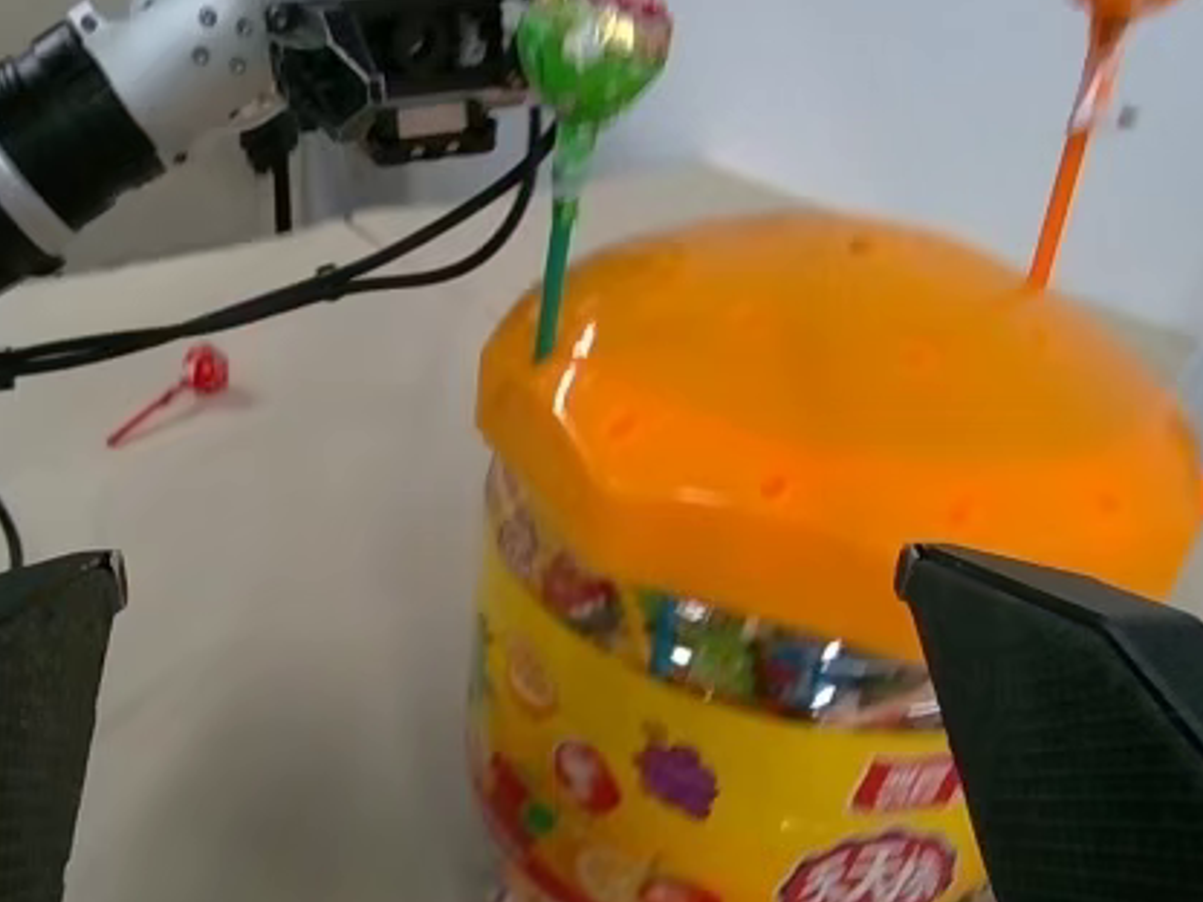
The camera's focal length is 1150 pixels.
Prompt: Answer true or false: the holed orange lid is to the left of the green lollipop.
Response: false

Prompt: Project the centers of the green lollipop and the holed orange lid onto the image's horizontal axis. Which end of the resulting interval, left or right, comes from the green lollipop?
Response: left

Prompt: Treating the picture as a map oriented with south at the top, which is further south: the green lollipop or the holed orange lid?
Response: the green lollipop

